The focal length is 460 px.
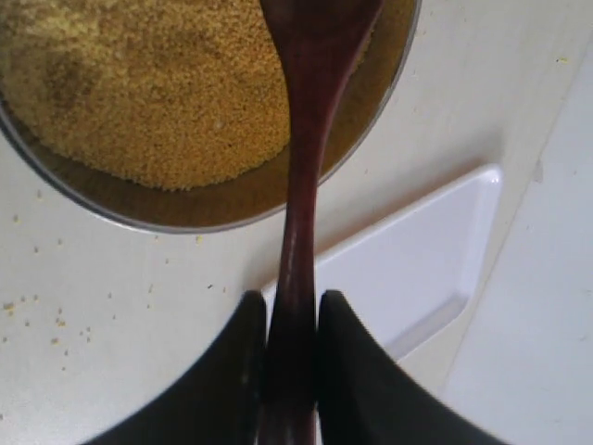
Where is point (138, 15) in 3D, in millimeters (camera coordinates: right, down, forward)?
(-45, -54, 133)

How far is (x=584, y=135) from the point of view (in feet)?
1.344

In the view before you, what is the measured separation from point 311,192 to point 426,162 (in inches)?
9.77

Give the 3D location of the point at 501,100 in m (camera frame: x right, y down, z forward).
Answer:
(0.160, -0.079, 0.354)

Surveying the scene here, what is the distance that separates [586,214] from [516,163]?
0.257 ft

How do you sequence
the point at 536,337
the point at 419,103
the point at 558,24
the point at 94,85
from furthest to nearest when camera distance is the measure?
the point at 536,337 > the point at 558,24 > the point at 419,103 > the point at 94,85

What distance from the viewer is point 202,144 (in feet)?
0.540

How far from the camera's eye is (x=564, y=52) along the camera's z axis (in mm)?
375

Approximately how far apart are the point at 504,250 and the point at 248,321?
46.4 cm

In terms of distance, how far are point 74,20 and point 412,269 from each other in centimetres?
33.9

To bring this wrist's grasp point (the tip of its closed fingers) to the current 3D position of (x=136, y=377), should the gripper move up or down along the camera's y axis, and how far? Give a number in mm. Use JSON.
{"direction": "down", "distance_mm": 68}

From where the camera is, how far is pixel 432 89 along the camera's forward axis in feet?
0.978

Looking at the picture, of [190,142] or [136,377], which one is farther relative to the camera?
[136,377]

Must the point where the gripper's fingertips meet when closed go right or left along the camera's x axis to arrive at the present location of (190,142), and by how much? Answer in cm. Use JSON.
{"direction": "left", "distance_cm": 3.6}

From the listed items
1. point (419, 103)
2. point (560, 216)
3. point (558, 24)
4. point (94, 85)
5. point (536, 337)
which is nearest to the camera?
point (94, 85)

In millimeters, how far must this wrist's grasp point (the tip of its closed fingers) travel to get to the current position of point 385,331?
328

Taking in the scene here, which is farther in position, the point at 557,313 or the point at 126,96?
the point at 557,313

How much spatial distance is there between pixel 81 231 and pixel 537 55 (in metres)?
0.343

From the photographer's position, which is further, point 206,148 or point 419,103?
point 419,103

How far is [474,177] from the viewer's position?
1.218ft

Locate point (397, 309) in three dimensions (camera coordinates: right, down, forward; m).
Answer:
(0.095, 0.097, 0.419)

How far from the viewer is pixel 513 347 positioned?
50.9cm

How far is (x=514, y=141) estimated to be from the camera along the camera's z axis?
1.306 ft

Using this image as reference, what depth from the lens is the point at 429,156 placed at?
1.093 feet

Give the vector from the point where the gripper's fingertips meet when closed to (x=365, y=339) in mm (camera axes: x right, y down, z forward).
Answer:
(15, -4, -28)

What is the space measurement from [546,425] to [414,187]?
13.40 inches

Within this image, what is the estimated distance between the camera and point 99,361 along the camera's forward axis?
243 mm
